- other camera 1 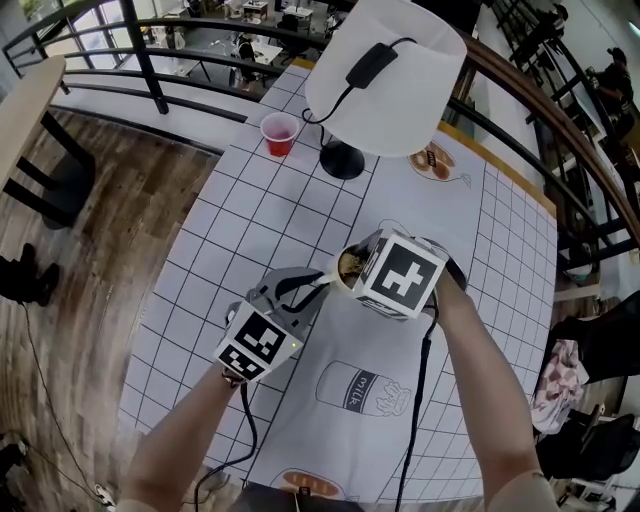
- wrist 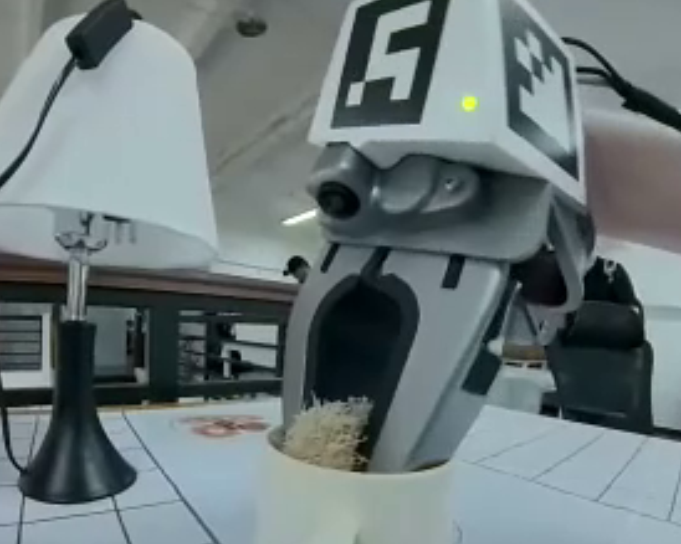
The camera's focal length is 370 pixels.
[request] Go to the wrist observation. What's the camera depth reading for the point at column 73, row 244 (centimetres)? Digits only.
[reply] 26.2
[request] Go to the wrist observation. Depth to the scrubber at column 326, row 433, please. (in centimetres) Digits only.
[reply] 11.9
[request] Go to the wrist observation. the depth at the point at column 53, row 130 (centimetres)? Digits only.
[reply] 18.9
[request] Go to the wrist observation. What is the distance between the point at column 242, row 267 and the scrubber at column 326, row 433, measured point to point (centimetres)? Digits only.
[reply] 663.9
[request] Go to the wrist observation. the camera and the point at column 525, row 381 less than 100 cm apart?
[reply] No
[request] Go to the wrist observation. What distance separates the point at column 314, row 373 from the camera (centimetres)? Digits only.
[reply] 15.8
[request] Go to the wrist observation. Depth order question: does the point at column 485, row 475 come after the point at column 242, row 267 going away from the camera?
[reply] No
